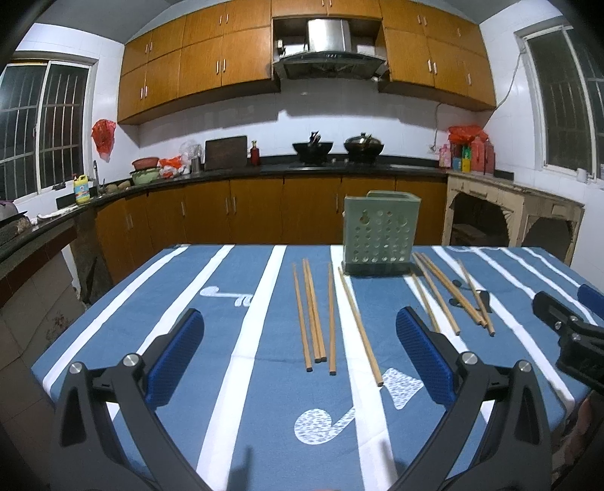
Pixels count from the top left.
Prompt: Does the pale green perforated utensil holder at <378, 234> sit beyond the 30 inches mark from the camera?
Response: no

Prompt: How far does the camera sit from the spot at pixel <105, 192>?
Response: 59.0 inches

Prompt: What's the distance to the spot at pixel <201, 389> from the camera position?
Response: 7.5 inches

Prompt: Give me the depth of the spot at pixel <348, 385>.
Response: 7.9 inches

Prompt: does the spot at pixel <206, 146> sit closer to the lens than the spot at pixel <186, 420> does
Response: no

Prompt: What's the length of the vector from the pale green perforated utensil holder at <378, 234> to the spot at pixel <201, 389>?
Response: 13.8 inches

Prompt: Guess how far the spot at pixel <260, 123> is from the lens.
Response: 73.9 inches

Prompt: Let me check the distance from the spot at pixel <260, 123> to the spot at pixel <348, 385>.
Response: 84.1 inches

